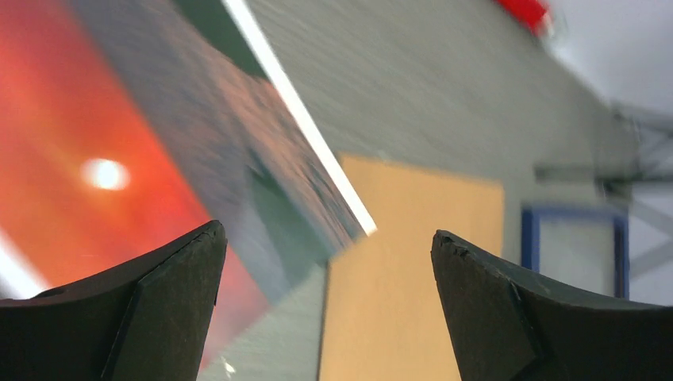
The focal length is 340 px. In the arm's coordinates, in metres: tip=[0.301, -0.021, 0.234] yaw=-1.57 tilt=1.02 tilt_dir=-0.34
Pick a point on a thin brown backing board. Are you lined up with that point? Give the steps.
Thin brown backing board: pixel (386, 340)
Spot straight below the gripper: (225, 221)
Error right in the picture ≈ 0.202 m
Error up in the picture ≈ -0.155 m
Picture right, in the arm's axes = (cos(yaw), sin(yaw)) = (cos(-1.57), sin(-1.57)) = (0.001, -1.000)
Picture up, in the arm's axes = (-sin(yaw), cos(yaw)) = (1.000, 0.001)
Move = error right × picture right + error up × picture up = 0.202 × (0.001, -1.000) + (-0.155) × (1.000, 0.001) = (-0.155, -0.202) m
Goal = tip + move = (0.301, -0.021) + (-0.155, -0.202) = (0.146, -0.223) m
Length of the move = √((-0.155)² + (-0.202)²) = 0.255 m
Lined up (within 0.02 m)? 0.255 ≥ 0.02, so no
